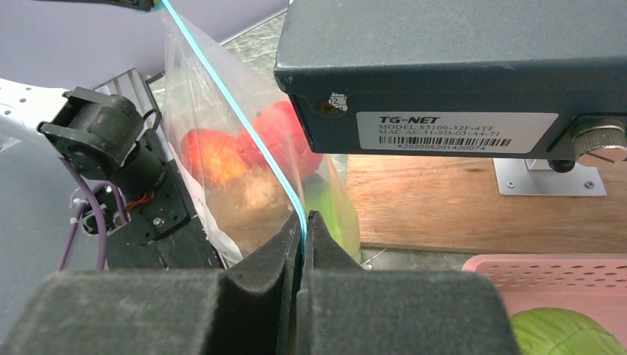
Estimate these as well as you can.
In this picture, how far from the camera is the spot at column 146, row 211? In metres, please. 0.423 m
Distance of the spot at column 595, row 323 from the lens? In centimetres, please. 22.0 cm
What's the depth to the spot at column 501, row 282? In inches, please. 11.3 in
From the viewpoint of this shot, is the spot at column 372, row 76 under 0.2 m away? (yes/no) yes
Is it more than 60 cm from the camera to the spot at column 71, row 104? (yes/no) no
